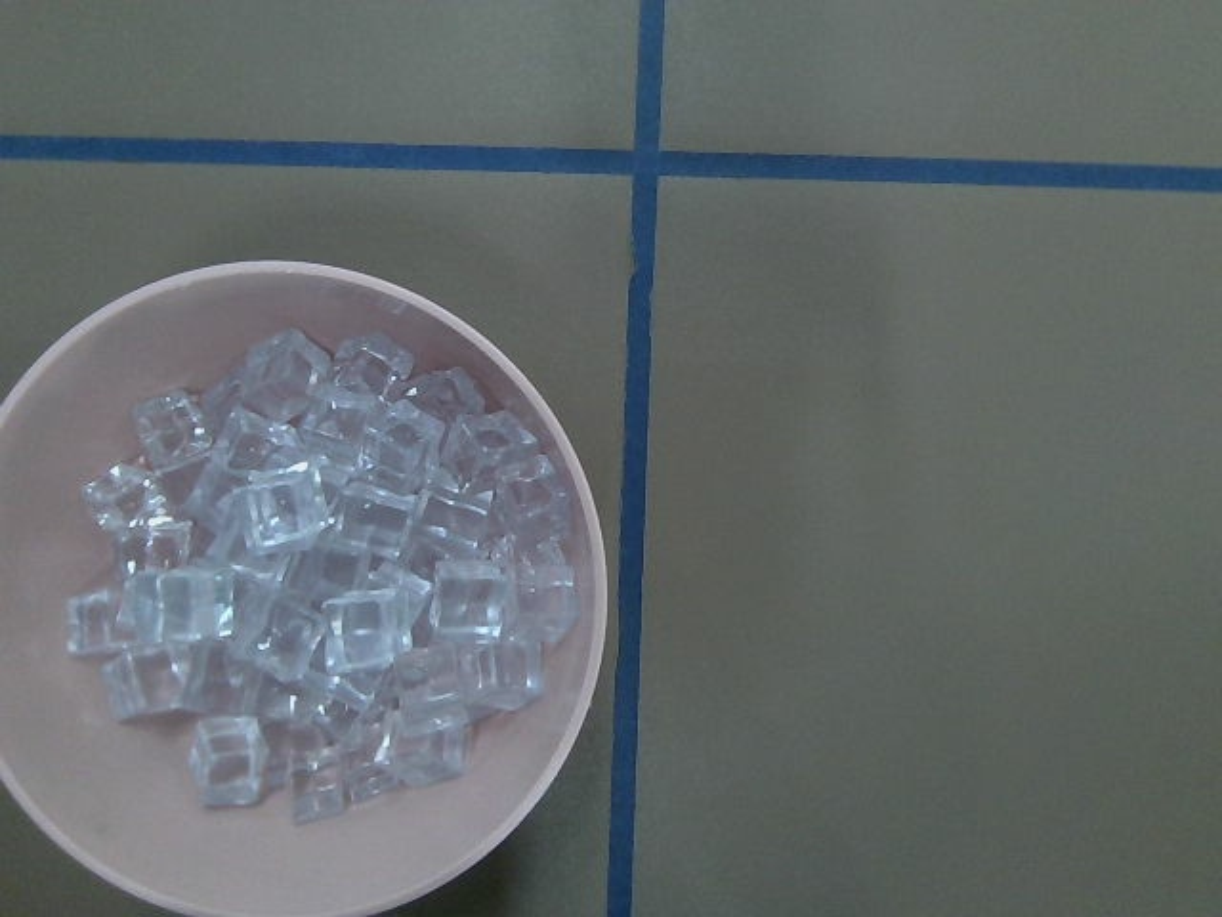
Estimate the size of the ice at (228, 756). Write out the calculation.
Actual size ≈ 3.0 cm
Opposite edges: (228, 717), (228, 805)
Size in pixels = 805 - 717 = 88 px
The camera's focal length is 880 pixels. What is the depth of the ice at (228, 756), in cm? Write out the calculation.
Distance from the camera = focal length · actual size / size in pixels = 880 · 3.0 / 88 = 30.0 cm
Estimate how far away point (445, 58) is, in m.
0.360
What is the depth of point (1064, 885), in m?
0.356
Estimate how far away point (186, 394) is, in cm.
31.9
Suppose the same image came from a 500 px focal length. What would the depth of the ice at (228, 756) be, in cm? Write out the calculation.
Distance from the camera = focal length · actual size / size in pixels = 500 · 3.0 / 88 = 17.0 cm
